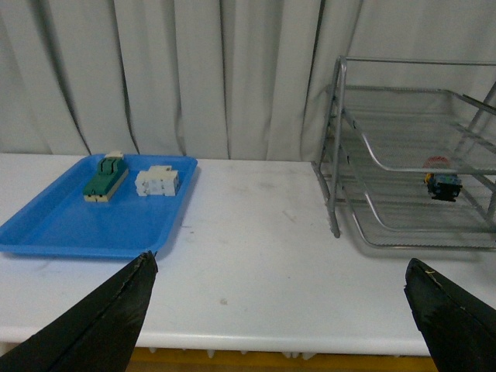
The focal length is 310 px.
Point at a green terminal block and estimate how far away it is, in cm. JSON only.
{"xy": [105, 180], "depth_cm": 59.9}
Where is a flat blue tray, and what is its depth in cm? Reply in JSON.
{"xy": [77, 225], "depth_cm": 53.1}
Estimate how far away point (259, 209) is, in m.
0.58
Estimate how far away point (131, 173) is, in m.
0.68
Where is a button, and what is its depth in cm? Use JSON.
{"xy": [442, 187], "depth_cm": 52.2}
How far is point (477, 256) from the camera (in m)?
0.49
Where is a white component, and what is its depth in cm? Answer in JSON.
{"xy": [157, 182], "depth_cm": 58.9}
